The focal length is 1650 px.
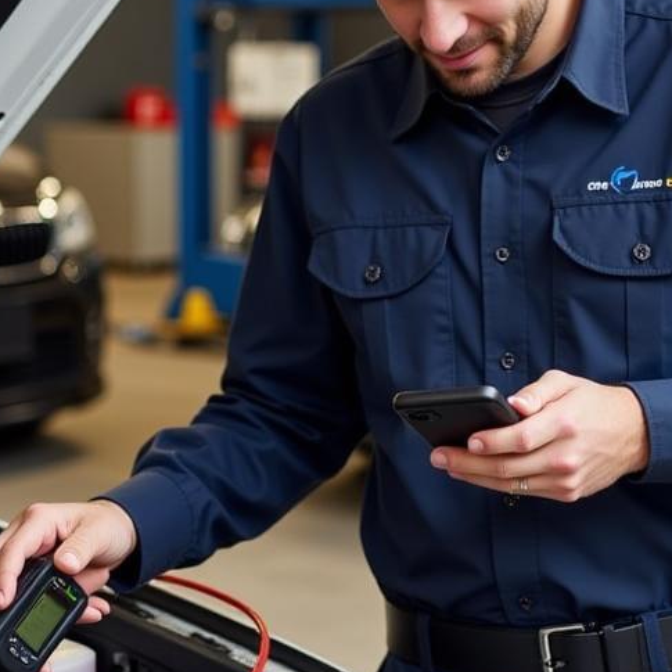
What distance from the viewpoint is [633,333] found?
154 centimetres

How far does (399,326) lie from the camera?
1.62 meters

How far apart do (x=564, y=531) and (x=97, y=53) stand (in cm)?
1121

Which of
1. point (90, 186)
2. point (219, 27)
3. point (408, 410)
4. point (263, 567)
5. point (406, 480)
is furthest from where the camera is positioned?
point (90, 186)

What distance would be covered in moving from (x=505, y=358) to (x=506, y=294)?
0.06 m

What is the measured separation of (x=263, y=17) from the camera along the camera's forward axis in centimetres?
1435

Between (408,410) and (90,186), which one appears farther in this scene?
(90,186)

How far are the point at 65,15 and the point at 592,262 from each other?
60 cm

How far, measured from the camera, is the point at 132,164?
37.0 feet

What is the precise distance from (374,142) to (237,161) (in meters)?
11.0

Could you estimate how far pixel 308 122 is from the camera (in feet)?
5.70

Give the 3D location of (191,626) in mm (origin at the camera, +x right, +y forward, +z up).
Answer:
(-146, 1661, -295)

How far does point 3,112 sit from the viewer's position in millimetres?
1768

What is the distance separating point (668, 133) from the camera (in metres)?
1.56

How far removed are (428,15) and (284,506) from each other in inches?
21.4

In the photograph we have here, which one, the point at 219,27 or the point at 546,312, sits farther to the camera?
the point at 219,27

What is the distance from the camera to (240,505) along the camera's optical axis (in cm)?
168

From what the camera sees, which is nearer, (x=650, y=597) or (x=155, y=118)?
(x=650, y=597)

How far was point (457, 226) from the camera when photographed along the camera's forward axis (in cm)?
161

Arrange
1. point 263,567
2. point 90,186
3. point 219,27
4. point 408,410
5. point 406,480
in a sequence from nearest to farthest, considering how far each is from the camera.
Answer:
1. point 408,410
2. point 406,480
3. point 263,567
4. point 219,27
5. point 90,186

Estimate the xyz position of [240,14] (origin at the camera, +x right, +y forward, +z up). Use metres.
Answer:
(-0.57, 9.93, 1.92)

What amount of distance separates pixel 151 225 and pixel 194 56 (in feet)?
11.7

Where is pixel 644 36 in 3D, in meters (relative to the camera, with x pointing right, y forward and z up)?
(0.29, 1.60, 0.29)
